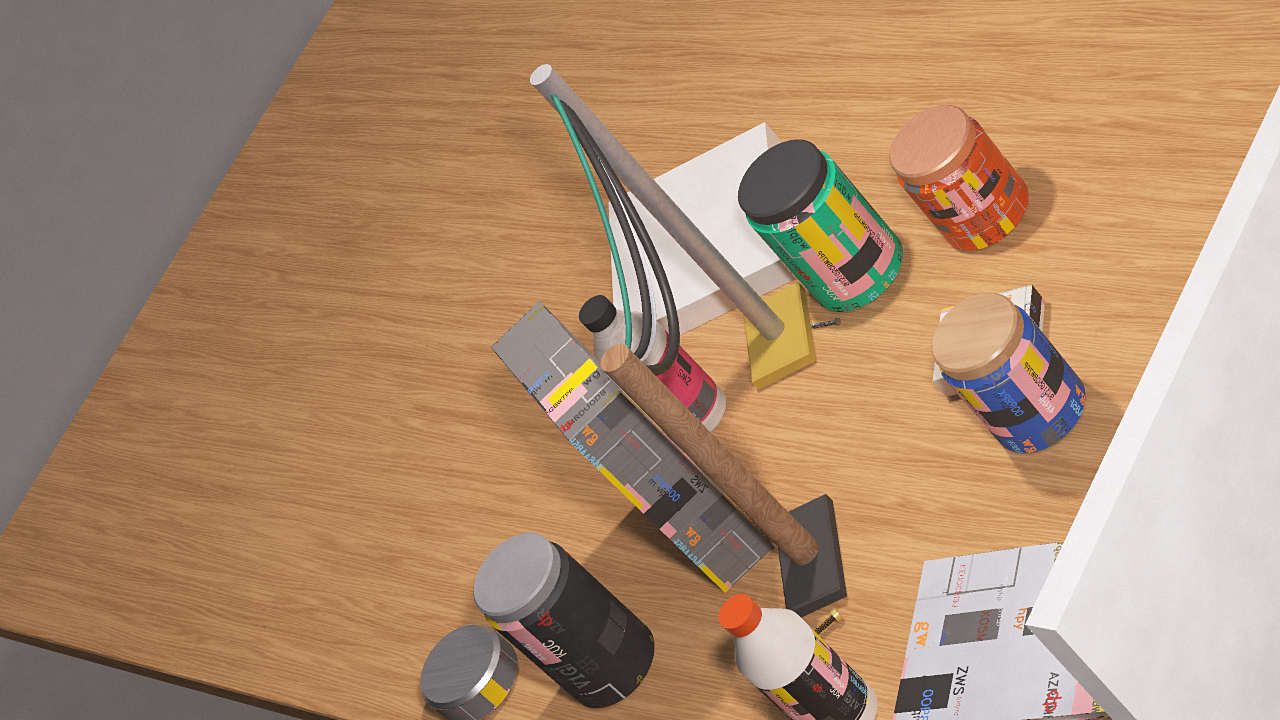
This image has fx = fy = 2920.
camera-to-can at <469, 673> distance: 2.5 m
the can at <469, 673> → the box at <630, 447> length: 0.3 m
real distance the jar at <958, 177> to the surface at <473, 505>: 0.6 m
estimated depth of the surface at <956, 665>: 2.2 m
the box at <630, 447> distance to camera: 2.3 m
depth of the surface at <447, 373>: 2.8 m
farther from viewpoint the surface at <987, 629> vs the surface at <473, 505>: the surface at <473, 505>
